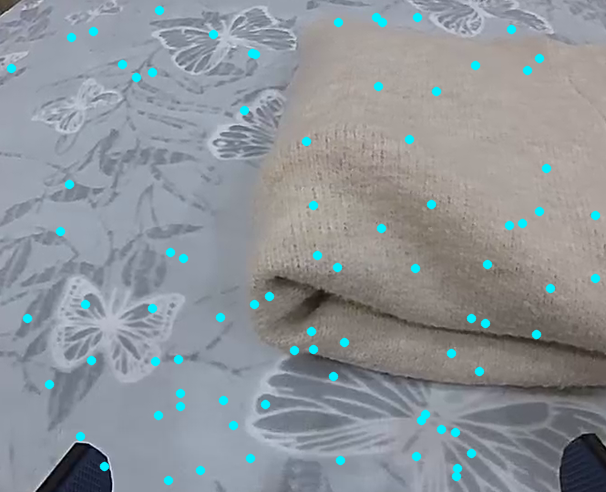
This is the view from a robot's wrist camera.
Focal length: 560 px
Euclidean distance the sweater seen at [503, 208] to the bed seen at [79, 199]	9.9 inches
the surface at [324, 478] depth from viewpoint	8.1 inches
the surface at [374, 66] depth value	10.8 inches
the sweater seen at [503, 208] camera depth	8.0 inches
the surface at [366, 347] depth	8.8 inches
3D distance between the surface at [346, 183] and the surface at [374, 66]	3.7 inches
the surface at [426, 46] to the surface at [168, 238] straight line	7.1 inches
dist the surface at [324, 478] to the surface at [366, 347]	2.2 inches
